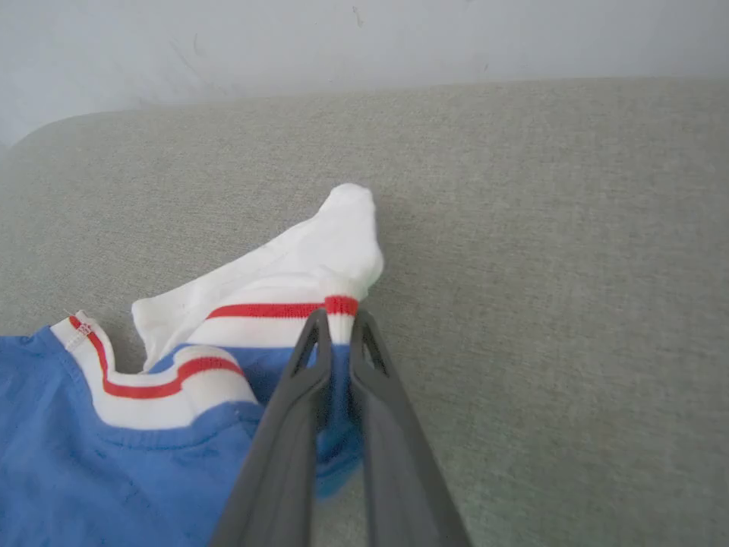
Q: the camera and the garment at 84,440 more than 380 millimeters apart? Return a boolean.
A: false
Q: the camera and pixel 515,160 more than 370 millimeters apart? Return a boolean.
A: false
Q: the camera and pixel 367,131 more than 550 millimeters apart? Return a boolean.
A: false
Q: the camera and pixel 525,218 more than 77 millimeters apart? Return a boolean.
A: true
Q: the camera and pixel 480,241 more than 78 millimeters apart? Return a boolean.
A: true
Q: the camera and pixel 512,445 more than 60 millimeters apart? Return a boolean.
A: true
Q: Please report the distance between the lens and pixel 228,215.
A: 242 millimeters
